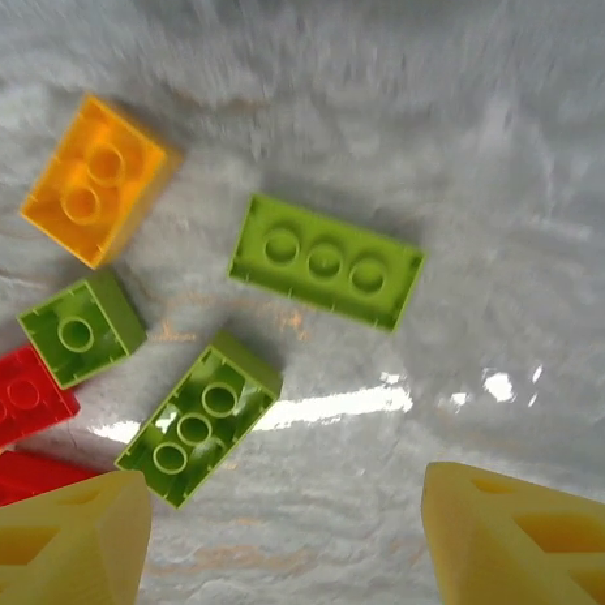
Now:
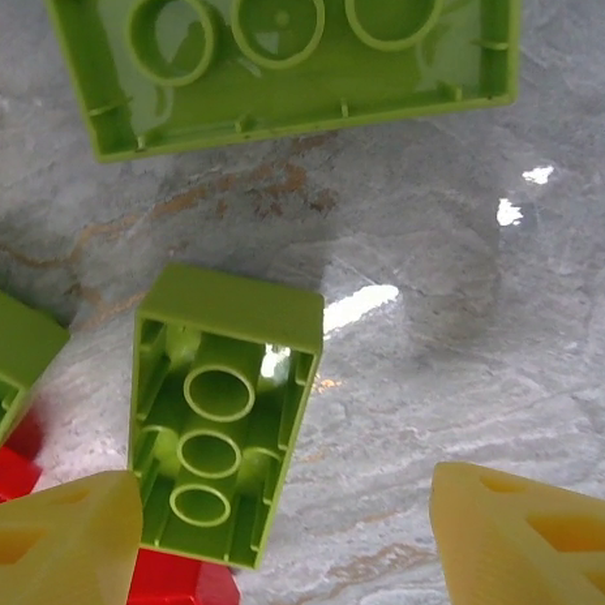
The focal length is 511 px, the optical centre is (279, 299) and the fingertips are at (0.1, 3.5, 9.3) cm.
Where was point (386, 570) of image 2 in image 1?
[232, 564]
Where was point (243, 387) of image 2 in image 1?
[232, 402]
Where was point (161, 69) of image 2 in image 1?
[270, 255]
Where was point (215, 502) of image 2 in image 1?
[179, 459]
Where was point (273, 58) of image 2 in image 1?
[315, 275]
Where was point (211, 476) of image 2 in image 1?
[187, 443]
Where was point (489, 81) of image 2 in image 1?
[390, 323]
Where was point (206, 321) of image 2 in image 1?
[234, 361]
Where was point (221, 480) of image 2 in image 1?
[190, 447]
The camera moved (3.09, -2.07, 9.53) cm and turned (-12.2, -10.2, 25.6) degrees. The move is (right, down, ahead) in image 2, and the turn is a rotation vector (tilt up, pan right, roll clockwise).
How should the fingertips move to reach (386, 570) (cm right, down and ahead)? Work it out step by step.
Same point in image 1: (232, 564)
Lens distortion: small
Without the rotation = (232, 564) rotated by (12.2, 10.2, -25.6) degrees = (410, 420)
Parallax in y = 420 - 570 = -150 px
Pixels from centre = 420 - 299 = 121 px
Depth = (focal length * move down - pixels from centre * move ahead) / parallax = (511 * (-2.07) - 121 * 9.53) / (-150) = (-1057.77 - 1153.13) / (-150) = -2210.9 / (-150) = 14.7 cm
Right of the camera = (x - centre x) * depth / focal length = (386 - 279) * 14.7 / 511 = 3.1 cm
Down from the camera = (y - centre y) * depth / focal length = (570 - 299) * 14.7 / 511 = 7.8 cm
Offset = (right, down, depth) - fingertips = (3.1, 7.8, 14.7) - (0.1, 3.5, 9.3) = (3.0, 4.3, 5.4) cm
If I closed now, would that point be between the fingertips? no
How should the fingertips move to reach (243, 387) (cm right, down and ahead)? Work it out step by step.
Same point in image 1: (232, 402)
Lens distortion: small
Without the rotation = (232, 402) rotated by (12.2, 10.2, -25.6) degrees = (345, 285)
Parallax in x = 345 - 243 = 102 px
Pixels from centre = 345 - 279 = 66 px
Depth = (focal length * move right - pixels from centre * move ahead) / parallax = (511 * 3.09 - 66 * 9.53) / 102 = (1578.99 - 628.98) / 102 = 950.01 / 102 = 9.3 cm
Right of the camera = (x - centre x) * depth / focal length = (243 - 279) * 9.3 / 511 = -0.7 cm
Down from the camera = (y - centre y) * depth / focal length = (387 - 299) * 9.3 / 511 = 1.6 cm
Offset = (right, down, depth) - fingertips = (-0.7, 1.6, 9.3) - (0.1, 3.5, 9.3) = (-0.8, -1.9, 0.0) cm
If I closed now, would that point be between the fingertips? maybe
